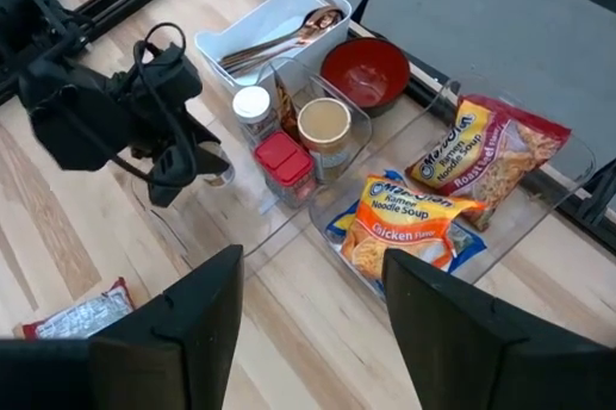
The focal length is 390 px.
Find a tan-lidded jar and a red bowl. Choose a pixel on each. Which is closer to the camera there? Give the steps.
Tan-lidded jar: pixel (323, 123), depth ~ 42.8 cm
Red bowl: pixel (366, 69), depth ~ 54.2 cm
Compare the depths: 42.8 < 54.2
Closer: tan-lidded jar
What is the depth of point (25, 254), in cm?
55.5
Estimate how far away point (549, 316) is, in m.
0.42
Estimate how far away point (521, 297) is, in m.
0.43
